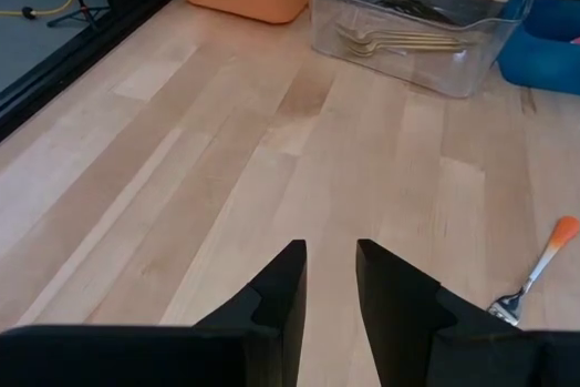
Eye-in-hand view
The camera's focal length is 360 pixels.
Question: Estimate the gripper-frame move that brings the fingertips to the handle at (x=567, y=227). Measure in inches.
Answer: right: 9.5, down: 3.5 and forward: 8.0

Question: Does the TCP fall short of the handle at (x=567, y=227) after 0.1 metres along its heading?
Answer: Yes.

